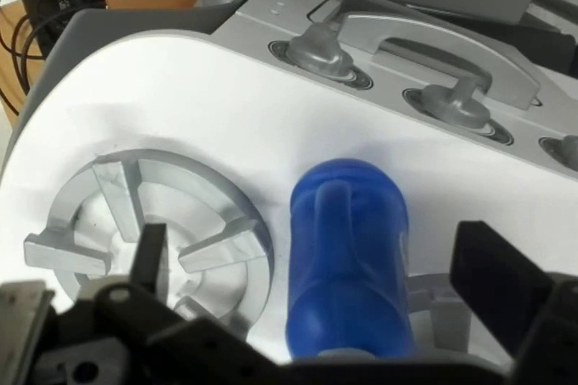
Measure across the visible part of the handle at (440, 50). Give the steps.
True span: about 12.5 cm
Opposite edges: (343, 14), (539, 88)
Apparent span = sqrt((539 - 343)^2 + (88 - 14)^2) = 210 px
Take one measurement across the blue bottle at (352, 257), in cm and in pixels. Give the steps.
True span: about 4.3 cm
Opposite edges: (290, 258), (405, 257)
Apparent span = sqrt((405 - 290)^2 + (258 - 257)^2) = 115 px
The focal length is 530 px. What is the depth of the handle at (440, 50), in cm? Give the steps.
Distance = focal length * true span / apparent span = 530 * 12.5 / 210 = 31.5 cm
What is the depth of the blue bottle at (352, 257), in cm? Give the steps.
Distance = focal length * true span / apparent span = 530 * 4.3 / 115 = 19.8 cm
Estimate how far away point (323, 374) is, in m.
0.092
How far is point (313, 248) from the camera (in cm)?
19.4
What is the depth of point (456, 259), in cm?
16.1
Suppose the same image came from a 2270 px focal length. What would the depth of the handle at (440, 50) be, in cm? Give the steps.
Distance = focal length * true span / apparent span = 2270 * 12.5 / 210 = 135.1 cm
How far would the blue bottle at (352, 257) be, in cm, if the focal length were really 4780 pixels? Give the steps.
Distance = focal length * true span / apparent span = 4780 * 4.3 / 115 = 178.7 cm
